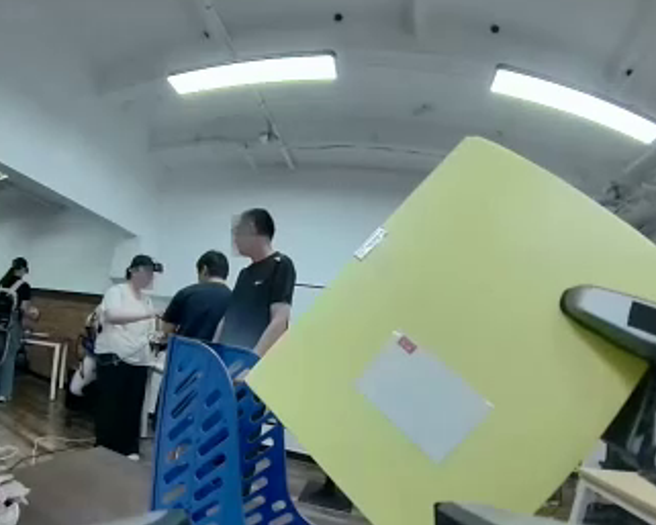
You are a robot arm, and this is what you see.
### Of pixel x=489, y=207 and pixel x=80, y=282, which lies nearer to the camera?
Pixel x=489, y=207

### Of pixel x=503, y=111 and pixel x=191, y=385, which lies nearer to the camera?
Pixel x=191, y=385

### Of pixel x=375, y=289 and pixel x=35, y=252, which lies nearer to the camera?
Pixel x=375, y=289

### Tell me the distance from the viewpoint to pixel x=317, y=166.
~3.32 metres

### From pixel x=503, y=111, how far is pixel x=489, y=207?
~2.85 metres

### How far do you reckon pixel x=375, y=289 is from pixel x=191, y=385?
~0.19 metres

